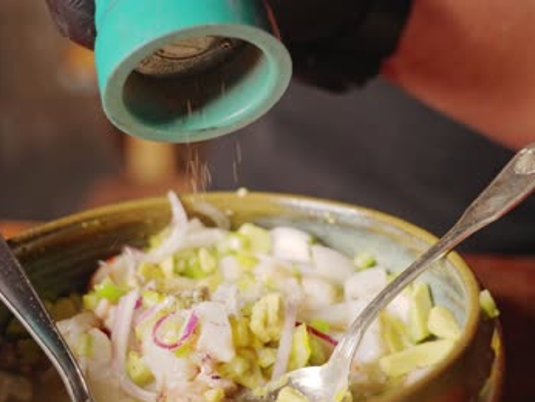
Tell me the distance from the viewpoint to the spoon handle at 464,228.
66.1 centimetres.
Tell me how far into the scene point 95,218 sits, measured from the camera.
74.4 centimetres.
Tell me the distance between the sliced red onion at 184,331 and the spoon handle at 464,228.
14.1 centimetres.
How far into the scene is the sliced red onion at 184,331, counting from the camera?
65.2 centimetres.
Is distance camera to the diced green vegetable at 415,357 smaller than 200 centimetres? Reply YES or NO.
YES.
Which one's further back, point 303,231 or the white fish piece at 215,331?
Point 303,231.
